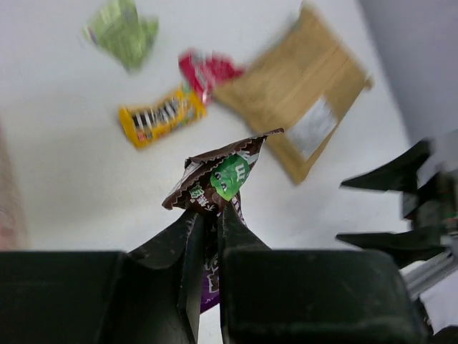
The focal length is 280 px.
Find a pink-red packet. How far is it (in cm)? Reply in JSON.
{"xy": [207, 69], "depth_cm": 44.5}
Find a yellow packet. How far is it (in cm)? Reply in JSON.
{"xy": [161, 118], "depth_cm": 39.7}
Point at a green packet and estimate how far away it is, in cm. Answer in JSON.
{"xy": [122, 32], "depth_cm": 40.8}
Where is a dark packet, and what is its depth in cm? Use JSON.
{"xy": [218, 175], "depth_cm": 12.6}
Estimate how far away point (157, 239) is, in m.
0.092
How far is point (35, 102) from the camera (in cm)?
37.1
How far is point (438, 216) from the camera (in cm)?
27.2
